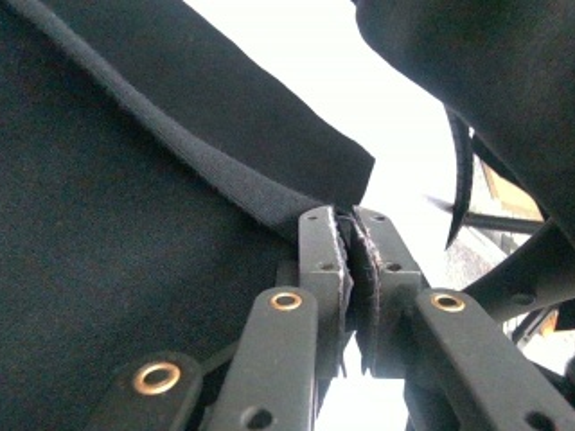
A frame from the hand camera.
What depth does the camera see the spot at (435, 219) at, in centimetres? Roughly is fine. 27cm or so.
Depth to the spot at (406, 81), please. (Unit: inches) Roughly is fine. That's 13in.
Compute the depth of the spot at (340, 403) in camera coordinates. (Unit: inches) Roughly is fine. 7in or so.
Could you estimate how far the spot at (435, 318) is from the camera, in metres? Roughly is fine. About 0.07m from the camera.
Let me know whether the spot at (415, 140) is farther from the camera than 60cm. nope
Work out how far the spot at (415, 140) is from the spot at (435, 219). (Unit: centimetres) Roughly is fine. Around 7cm.
